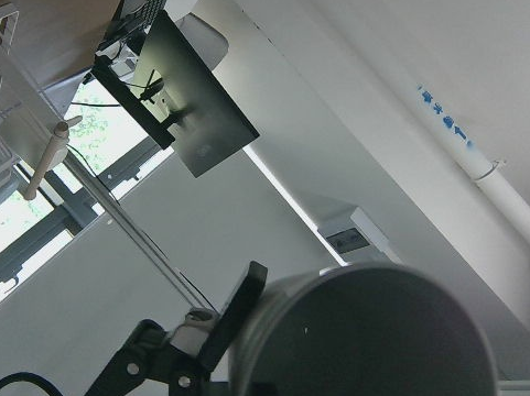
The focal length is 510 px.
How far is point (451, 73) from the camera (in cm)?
267.4
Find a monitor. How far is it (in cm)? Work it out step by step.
Pixel: (174, 97)
Edge pixels: (139, 56), (220, 162)
Span in pixels = sqrt((220 - 139)^2 + (162 - 56)^2) = 133 px
Physical span ≈ 31.2 cm
Depth = focal length * physical span / span in pixels = 510 * 31.2 / 133 = 119.6 cm
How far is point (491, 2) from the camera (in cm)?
237.9
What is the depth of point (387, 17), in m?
2.707
